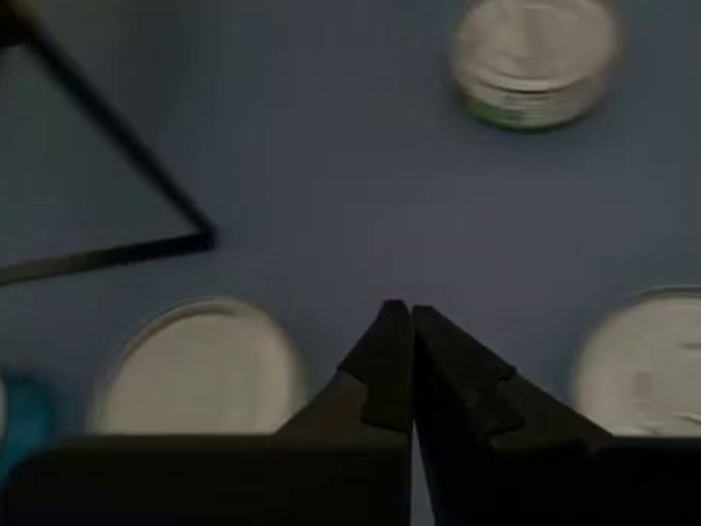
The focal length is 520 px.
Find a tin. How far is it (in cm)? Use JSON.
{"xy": [200, 372], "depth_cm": 20.9}
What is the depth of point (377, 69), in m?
0.311
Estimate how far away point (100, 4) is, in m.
0.395
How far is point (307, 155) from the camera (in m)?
0.291
